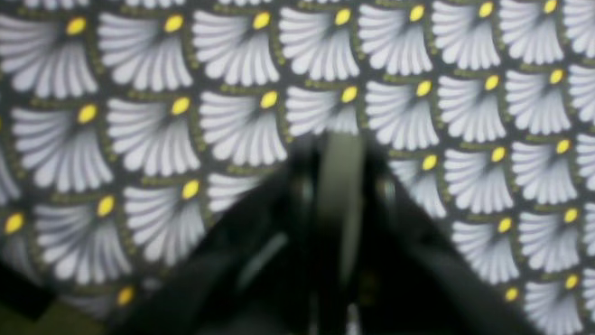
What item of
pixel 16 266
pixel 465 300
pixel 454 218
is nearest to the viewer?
pixel 465 300

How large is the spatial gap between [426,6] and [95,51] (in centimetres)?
11.6

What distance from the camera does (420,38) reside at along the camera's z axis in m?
0.181

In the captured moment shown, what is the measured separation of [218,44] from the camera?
0.549 ft

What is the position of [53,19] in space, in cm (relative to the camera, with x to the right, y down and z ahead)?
(-7.5, -4.5, 15.8)

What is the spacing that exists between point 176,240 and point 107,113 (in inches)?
1.80

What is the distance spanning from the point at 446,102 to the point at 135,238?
0.119m

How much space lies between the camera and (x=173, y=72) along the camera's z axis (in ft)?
0.537

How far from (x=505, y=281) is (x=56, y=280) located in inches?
6.14

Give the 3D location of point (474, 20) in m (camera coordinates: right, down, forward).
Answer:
(0.067, -0.056, 0.186)

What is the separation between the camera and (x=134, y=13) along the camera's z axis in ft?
0.534

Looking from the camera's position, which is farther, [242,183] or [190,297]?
[242,183]

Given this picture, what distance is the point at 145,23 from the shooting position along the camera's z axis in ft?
0.536

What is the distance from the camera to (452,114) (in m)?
0.182

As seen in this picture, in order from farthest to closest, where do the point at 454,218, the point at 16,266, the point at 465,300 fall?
1. the point at 454,218
2. the point at 16,266
3. the point at 465,300

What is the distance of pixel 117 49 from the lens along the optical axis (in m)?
0.161

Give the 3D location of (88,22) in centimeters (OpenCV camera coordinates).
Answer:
(-6.5, -4.5, 16.0)

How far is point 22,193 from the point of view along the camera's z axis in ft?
0.501

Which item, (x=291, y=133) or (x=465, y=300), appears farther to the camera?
(x=291, y=133)

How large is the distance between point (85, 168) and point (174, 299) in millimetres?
100

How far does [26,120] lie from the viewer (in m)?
0.154

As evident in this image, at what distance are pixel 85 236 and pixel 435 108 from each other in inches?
5.02
